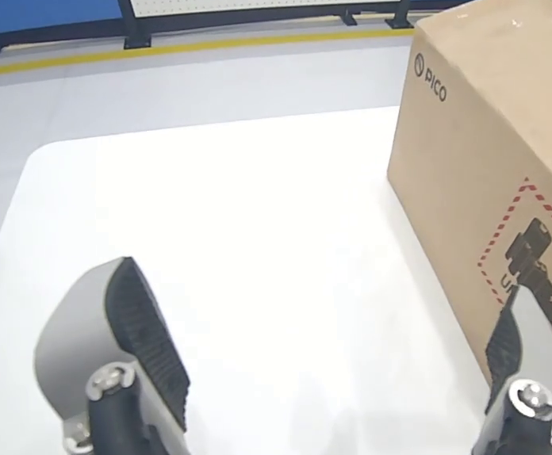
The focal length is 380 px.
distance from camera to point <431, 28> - 30 centimeters
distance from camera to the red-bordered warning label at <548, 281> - 20 centimeters
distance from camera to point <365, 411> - 26 centimeters
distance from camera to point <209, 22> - 225 centimeters
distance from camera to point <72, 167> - 47 centimeters
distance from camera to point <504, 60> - 26 centimeters
